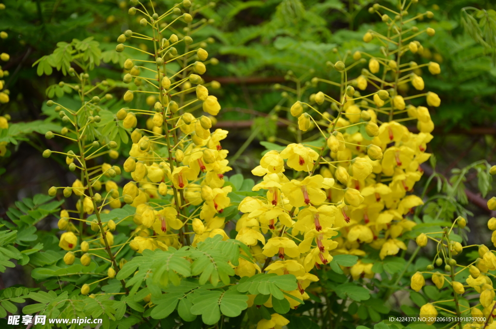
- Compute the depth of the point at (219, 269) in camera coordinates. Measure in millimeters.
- about 379 mm
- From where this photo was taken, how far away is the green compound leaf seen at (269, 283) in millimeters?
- about 399 mm
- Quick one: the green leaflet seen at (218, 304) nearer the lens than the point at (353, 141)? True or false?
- true
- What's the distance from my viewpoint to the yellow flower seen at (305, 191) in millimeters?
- about 394 mm
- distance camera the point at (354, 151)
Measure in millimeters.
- about 521 mm
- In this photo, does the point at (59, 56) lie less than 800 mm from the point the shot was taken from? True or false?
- true
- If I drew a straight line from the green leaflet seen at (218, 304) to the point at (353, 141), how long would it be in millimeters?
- about 211 mm
